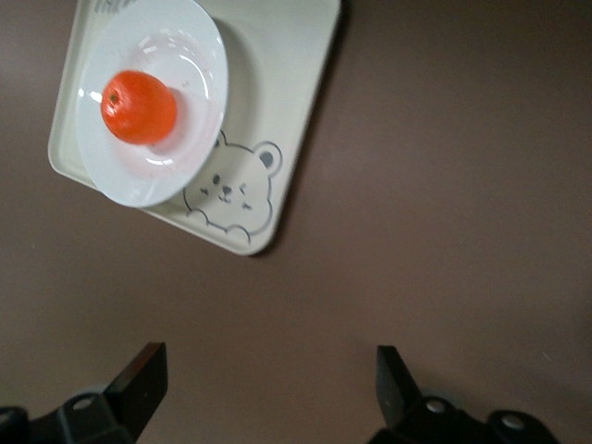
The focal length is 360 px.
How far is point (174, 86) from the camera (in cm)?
40.8
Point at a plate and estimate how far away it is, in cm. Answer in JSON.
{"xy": [169, 39], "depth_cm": 41.2}
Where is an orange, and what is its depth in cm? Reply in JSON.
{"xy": [139, 105], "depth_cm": 35.6}
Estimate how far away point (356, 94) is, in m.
0.32
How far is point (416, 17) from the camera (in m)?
0.29
